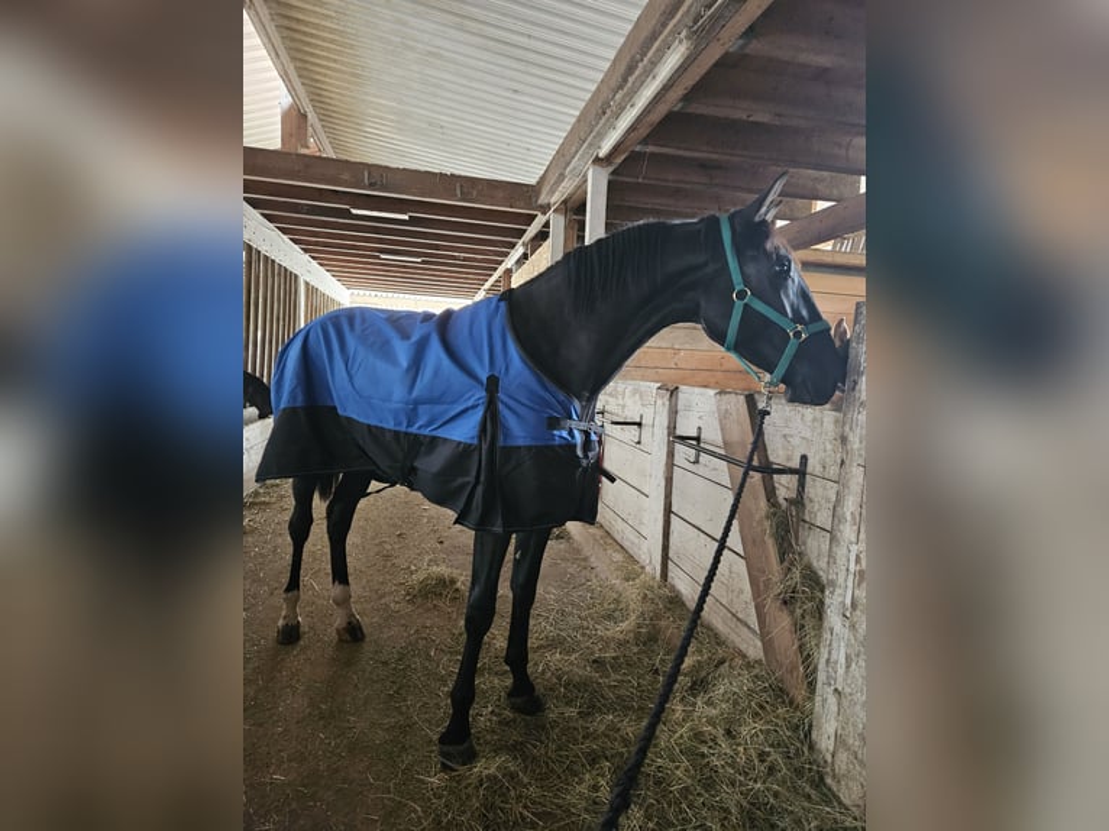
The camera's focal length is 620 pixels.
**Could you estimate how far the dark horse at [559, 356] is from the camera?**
2.15 meters

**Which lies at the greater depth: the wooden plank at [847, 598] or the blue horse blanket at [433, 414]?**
the blue horse blanket

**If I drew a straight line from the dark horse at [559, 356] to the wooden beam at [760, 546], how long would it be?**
1.08 meters

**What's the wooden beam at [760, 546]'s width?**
0.12 meters

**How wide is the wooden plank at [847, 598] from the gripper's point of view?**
0.12 meters

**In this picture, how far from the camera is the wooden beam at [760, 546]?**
2.38 meters

